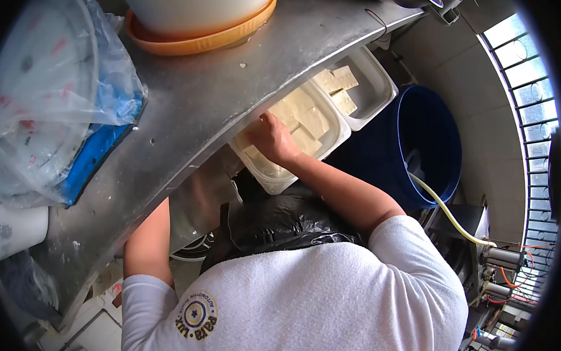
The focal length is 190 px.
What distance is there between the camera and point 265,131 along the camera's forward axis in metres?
0.42

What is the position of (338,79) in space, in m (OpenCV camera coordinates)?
(0.199, -0.321, 0.575)

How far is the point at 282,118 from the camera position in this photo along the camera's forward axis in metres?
0.51

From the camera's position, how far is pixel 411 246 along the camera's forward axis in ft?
0.71

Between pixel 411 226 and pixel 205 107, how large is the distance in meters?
0.34

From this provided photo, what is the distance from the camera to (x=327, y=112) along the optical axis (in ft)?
1.73

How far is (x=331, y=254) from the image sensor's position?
0.720ft

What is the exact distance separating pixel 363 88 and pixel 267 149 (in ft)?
1.53

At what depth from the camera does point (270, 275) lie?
8.37 inches

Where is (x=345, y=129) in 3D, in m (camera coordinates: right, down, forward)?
(0.186, -0.129, 0.520)

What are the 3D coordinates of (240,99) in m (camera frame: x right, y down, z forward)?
(-0.028, -0.054, 0.128)

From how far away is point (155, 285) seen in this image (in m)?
0.22

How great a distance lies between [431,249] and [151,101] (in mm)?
370

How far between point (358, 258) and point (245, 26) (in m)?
0.26

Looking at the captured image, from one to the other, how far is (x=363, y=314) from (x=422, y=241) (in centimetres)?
16.3

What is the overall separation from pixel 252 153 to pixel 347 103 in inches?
13.93

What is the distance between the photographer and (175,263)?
51.73 inches

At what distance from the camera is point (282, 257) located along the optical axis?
0.764 feet
